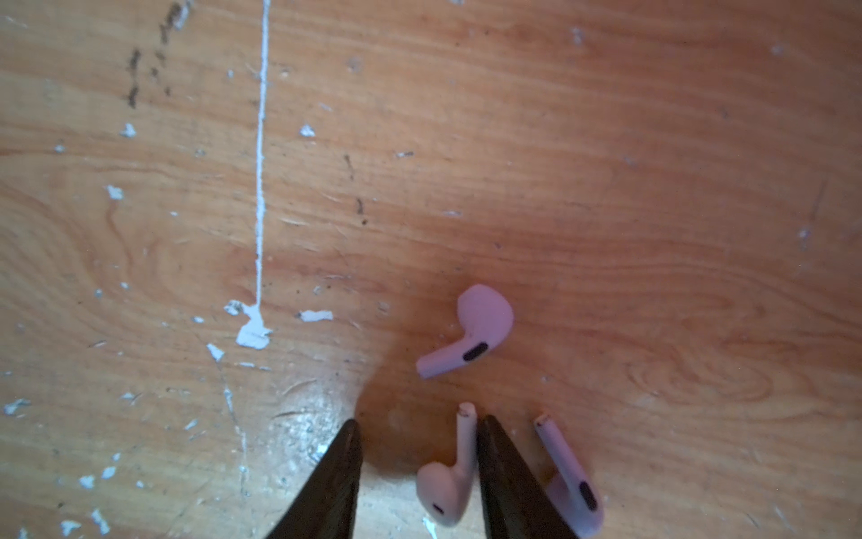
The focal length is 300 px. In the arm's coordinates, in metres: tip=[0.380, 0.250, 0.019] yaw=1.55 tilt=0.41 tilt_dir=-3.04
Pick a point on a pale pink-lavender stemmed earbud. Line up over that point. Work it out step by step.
Pale pink-lavender stemmed earbud: pixel (570, 491)
Going straight down, the gripper lands at: (417, 426)
Gap right in the image ≈ 0.045 m
Gap up in the image ≈ -0.012 m
Image right, in the arm's axes = (cos(yaw), sin(yaw)) = (cos(1.55), sin(1.55)) = (0.021, 1.000)
Image up, in the arm's axes = (-sin(yaw), cos(yaw)) = (-1.000, 0.021)
Move = gap right · image right + gap up · image up = 0.045 · (0.021, 1.000) + (-0.012) · (-1.000, 0.021) = (0.013, 0.045) m
New position = tip + move = (0.380, 0.250) + (0.013, 0.045) = (0.393, 0.295) m
Length of the move = √(0.013² + 0.045²) = 0.047 m
Lined up before the move (within 0.02 m)? 0.047 ≥ 0.02, so no
